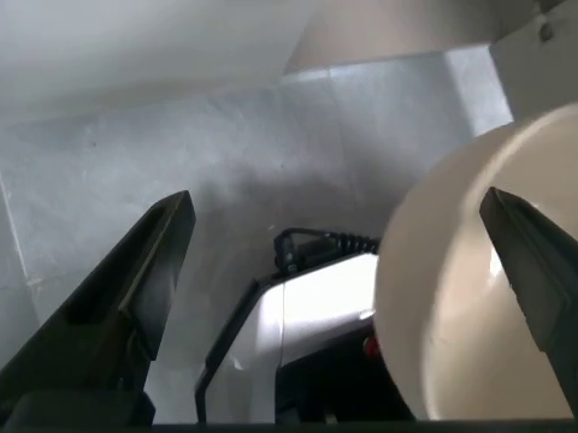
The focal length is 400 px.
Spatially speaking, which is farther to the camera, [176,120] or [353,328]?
[176,120]

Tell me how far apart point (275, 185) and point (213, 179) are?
10.5 centimetres

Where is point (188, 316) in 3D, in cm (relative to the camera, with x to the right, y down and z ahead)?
(-17.4, 17.4, 68.7)

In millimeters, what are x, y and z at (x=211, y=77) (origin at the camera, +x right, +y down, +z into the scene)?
(-95, -171, 489)

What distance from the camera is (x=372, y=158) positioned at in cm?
72.5

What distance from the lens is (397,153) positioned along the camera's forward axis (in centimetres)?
73.4

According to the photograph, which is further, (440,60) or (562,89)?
(440,60)

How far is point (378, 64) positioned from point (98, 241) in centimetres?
56.5

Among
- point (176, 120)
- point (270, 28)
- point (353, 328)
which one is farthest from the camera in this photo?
point (176, 120)

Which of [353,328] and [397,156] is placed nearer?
[353,328]

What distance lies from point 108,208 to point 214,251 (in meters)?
0.179

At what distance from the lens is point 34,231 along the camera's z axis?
61.1 cm

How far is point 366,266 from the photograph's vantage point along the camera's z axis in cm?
48.1

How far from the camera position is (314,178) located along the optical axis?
0.705 meters

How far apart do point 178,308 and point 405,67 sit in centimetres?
59.2

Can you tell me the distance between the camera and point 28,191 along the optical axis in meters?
0.602

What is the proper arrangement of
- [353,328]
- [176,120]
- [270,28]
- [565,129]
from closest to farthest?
1. [565,129]
2. [270,28]
3. [353,328]
4. [176,120]

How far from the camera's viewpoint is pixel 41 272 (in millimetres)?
622

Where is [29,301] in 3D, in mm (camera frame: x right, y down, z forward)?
(-399, 131, 619)

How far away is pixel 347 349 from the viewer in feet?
1.596

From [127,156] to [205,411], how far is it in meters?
0.394

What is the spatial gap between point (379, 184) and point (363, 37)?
26.3cm

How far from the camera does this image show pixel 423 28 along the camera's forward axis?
0.606 meters
